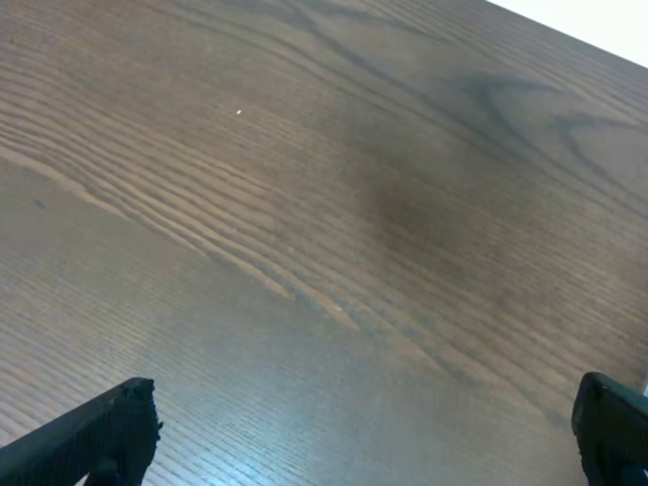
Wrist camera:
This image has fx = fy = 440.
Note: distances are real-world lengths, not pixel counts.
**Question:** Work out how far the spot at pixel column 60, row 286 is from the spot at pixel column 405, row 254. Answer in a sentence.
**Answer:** Going straight from the spot at pixel column 60, row 286 to the spot at pixel column 405, row 254 covers 0.282 m.

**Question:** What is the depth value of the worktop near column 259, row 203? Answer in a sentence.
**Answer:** In this image, the depth of the worktop near column 259, row 203 is roughly 0.381 m.

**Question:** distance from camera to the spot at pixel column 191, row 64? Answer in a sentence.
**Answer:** From the lens, the spot at pixel column 191, row 64 is about 0.416 m away.

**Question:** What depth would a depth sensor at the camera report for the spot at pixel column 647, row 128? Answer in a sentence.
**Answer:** The spot at pixel column 647, row 128 lies at roughly 0.394 m from the camera.

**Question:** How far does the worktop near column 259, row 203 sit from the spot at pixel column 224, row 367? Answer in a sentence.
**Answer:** The actual distance between the spot at pixel column 224, row 367 and the worktop near column 259, row 203 is close to 0.138 m.

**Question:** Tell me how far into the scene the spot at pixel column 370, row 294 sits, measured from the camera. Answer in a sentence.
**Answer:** Along the camera's viewing axis, the spot at pixel column 370, row 294 is 0.360 m out.

